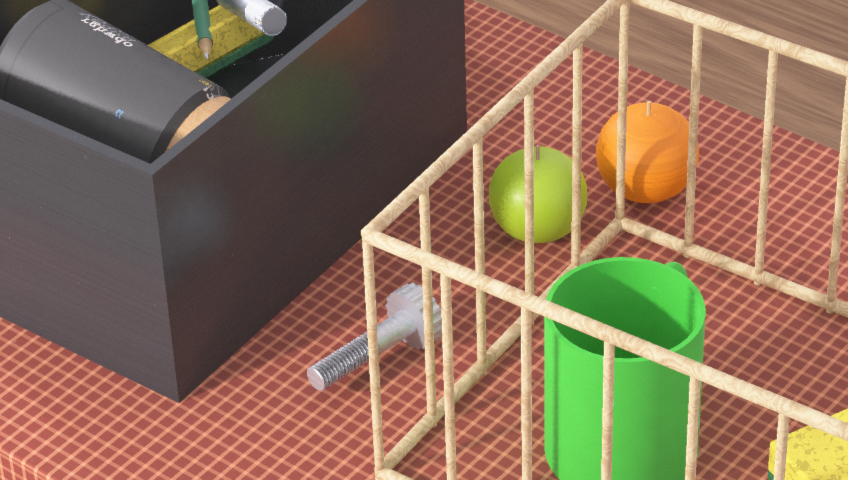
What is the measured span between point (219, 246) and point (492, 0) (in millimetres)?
1865

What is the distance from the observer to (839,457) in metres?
1.471

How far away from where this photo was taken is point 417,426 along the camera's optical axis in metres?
1.528

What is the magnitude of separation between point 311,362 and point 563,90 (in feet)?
1.025

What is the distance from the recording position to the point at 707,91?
320.4 cm

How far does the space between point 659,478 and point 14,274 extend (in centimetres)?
40.7

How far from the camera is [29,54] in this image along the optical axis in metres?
1.556

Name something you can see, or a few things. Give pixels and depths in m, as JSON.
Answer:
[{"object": "bolt", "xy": [389, 335], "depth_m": 1.567}, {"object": "jar", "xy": [102, 81], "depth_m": 1.540}]

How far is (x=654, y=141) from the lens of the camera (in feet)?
5.430

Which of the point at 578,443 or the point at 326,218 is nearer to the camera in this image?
the point at 578,443

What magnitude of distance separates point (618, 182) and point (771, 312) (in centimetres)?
12.6

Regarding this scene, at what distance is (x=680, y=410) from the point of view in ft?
4.790

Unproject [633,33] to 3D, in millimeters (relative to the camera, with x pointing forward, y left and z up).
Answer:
(3301, -260, 256)

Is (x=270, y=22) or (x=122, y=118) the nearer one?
(x=122, y=118)

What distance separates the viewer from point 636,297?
150.3 centimetres

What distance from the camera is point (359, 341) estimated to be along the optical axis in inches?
61.47

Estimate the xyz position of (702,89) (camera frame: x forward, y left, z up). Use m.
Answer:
(3.207, -0.335, 0.181)

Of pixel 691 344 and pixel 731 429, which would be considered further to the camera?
pixel 731 429
